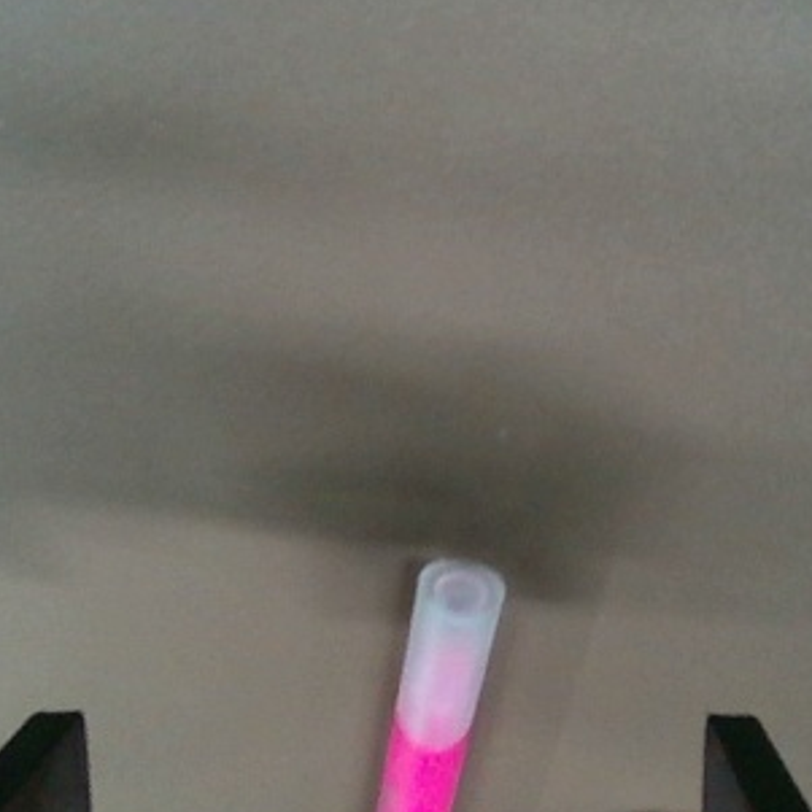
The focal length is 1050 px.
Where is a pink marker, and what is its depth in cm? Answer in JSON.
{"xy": [430, 802], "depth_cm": 21.0}
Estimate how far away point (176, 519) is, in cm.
18.6
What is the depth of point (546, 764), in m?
0.215
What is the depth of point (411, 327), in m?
0.161
